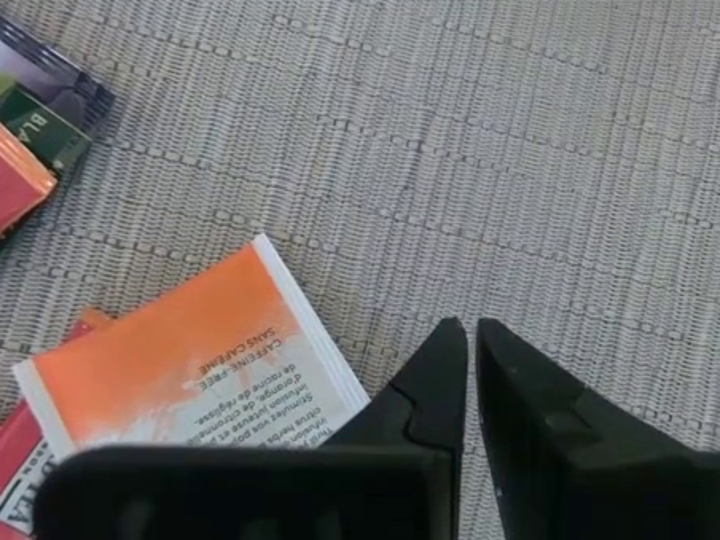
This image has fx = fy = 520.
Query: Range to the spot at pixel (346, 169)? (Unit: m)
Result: Approximately 0.136 meters.
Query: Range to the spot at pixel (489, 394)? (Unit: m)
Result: Approximately 0.089 meters.
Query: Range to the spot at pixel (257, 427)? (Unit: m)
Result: Approximately 0.125 meters.
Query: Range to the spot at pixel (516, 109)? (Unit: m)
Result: Approximately 0.139 meters.
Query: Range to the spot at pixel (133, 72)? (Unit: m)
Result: Approximately 0.137 meters.
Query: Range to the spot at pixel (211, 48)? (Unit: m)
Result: Approximately 0.138 meters.
